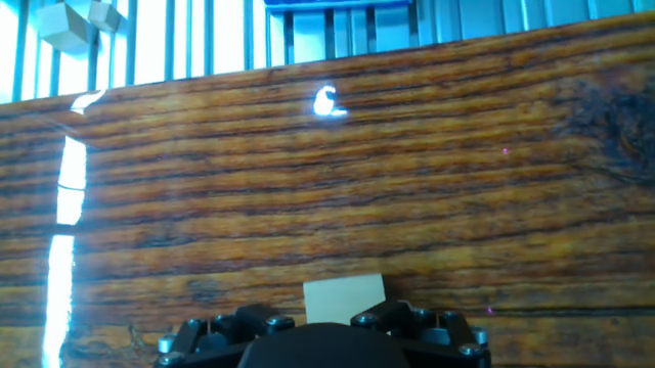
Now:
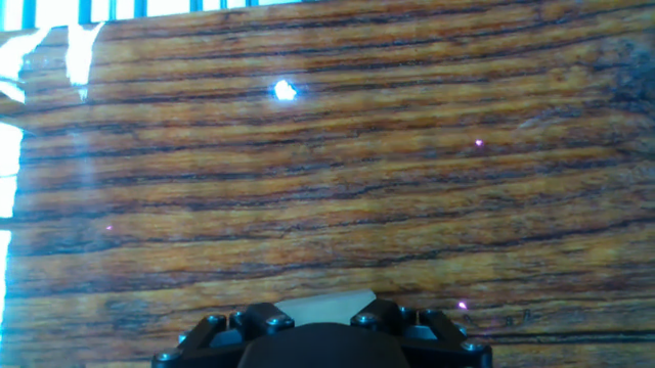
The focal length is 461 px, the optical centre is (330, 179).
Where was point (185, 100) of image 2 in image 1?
[242, 135]
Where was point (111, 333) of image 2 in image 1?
[190, 304]
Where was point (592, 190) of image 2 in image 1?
[551, 198]
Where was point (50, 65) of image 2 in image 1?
[146, 112]
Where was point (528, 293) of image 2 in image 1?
[500, 277]
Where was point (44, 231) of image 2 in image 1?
[143, 231]
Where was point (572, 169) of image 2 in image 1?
[535, 181]
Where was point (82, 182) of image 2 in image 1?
[169, 195]
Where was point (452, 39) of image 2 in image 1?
[440, 83]
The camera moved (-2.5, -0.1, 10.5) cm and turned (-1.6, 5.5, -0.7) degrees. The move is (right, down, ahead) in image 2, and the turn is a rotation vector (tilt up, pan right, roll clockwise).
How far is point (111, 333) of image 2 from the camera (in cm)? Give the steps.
In image 1: (190, 304)
Lens distortion: small
With the camera's turn undone = (190, 304) rotated by (1.6, -5.5, 0.7) degrees = (140, 292)
Shift in y = 292 - 333 = -41 px
Pixels from centre = 292 - 179 = 113 px
Depth = (focal length · move down - pixels from centre · move ahead) / shift = (461 · (-0.1) - 113 · 10.5) / (-41) = (-46.1 - 1186.5) / (-41) = -1232.6 / (-41) = 30.1 cm
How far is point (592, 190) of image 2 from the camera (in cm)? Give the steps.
In image 1: (551, 198)
Lens distortion: small
With the camera's turn undone = (551, 198) rotated by (1.6, -5.5, 0.7) degrees = (499, 187)
Shift in x = 499 - 592 = -93 px
Pixels from centre = 499 - 330 = 169 px
Depth = (focal length · move right - pixels from centre · move ahead) / shift = (461 · (-2.5) - 169 · 10.5) / (-93) = (-1152.5 - 1774.5) / (-93) = -2927 / (-93) = 31.5 cm
